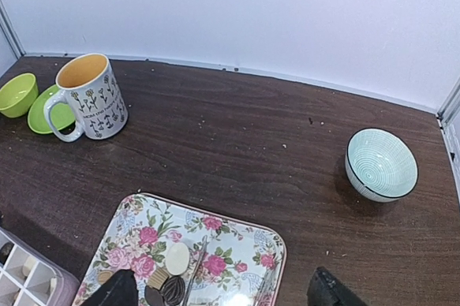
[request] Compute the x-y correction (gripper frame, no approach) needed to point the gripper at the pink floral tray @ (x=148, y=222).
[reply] It's 9.0 cm left and 14.0 cm down in the gripper's frame.
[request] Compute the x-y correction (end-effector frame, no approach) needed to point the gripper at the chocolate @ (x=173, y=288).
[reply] About 4.9 cm left and 16.5 cm down.
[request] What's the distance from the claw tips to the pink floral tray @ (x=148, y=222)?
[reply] Distance is 25.6 cm.
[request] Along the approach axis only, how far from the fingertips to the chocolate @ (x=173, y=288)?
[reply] Around 11.1 cm to go.
